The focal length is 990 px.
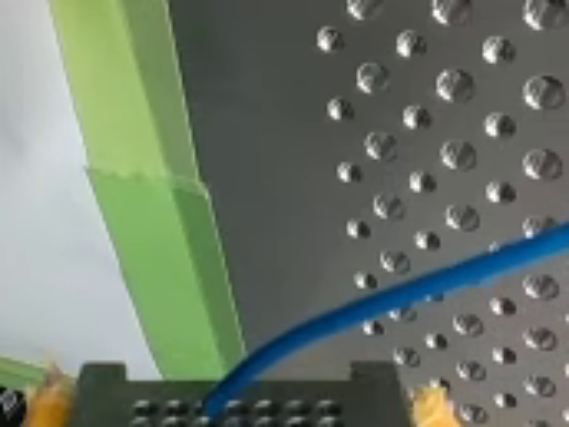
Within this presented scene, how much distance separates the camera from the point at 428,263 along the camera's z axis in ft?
0.924

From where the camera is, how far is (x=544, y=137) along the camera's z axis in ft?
0.785

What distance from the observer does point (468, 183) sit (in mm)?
257

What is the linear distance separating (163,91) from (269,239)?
0.056 metres

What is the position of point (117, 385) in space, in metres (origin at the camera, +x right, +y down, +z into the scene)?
(-0.020, 0.020, 0.116)

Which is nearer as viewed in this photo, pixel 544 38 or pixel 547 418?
pixel 544 38

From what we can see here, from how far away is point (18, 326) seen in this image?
40.9cm

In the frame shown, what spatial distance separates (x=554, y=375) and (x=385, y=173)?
0.080 meters

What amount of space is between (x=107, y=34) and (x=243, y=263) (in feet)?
0.275

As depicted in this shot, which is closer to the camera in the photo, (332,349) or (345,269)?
(345,269)

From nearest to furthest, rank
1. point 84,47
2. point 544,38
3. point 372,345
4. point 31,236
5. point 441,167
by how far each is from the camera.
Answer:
1. point 544,38
2. point 441,167
3. point 84,47
4. point 372,345
5. point 31,236

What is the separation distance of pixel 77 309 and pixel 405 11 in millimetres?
199

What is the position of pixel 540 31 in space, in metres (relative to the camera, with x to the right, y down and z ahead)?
(0.055, -0.039, 0.223)

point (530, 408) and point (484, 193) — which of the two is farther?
point (530, 408)

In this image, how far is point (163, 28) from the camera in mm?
266

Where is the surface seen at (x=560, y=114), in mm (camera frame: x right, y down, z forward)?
(62, -22, 233)

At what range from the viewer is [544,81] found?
232mm

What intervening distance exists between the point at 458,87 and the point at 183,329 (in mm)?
152

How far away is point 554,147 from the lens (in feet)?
0.787

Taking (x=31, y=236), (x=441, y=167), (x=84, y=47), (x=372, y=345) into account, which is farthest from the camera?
(x=31, y=236)

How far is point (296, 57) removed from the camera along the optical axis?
0.254m

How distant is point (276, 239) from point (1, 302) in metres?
0.153

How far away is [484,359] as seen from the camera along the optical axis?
0.975 feet
